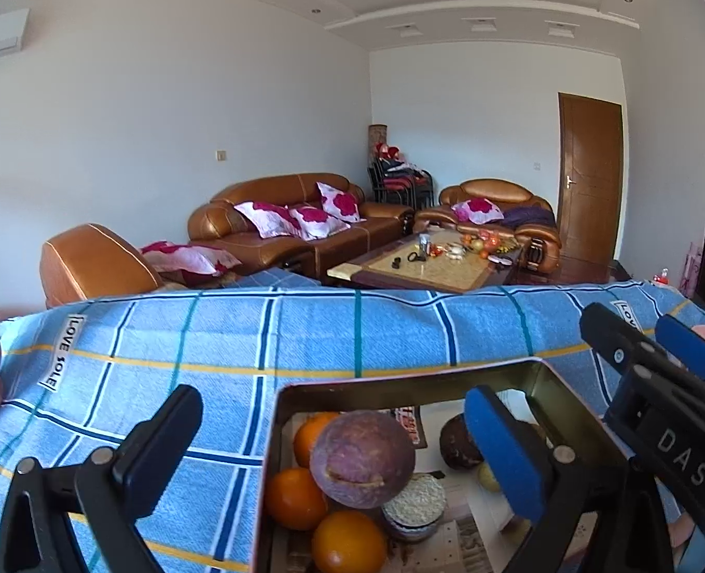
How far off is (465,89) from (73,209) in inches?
171.28

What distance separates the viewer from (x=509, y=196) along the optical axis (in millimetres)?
3197

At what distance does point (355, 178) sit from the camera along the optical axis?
156.75 inches

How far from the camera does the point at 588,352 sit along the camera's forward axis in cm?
24.0

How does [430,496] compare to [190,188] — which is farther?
[190,188]

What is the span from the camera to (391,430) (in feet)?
0.414

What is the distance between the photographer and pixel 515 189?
319.7cm

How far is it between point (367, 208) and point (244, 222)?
60.81 inches

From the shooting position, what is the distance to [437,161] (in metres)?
3.888

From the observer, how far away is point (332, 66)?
324.9 centimetres

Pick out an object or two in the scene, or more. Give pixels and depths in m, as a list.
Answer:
- oranges [295, 498]: 0.125 m
- metal tray [394, 383]: 0.205 m
- small jar [417, 505]: 0.126 m
- purple passion fruit [362, 459]: 0.113 m

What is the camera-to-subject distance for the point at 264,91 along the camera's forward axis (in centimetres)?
255.6

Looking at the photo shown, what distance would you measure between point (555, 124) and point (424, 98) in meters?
1.784

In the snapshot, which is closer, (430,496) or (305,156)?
(430,496)

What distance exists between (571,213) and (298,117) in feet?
11.287

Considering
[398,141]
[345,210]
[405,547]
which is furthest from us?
[398,141]

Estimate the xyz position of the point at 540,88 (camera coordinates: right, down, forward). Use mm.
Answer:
(2407, -2490, 2893)

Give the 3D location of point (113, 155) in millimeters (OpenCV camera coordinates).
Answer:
(-1605, -915, 1572)
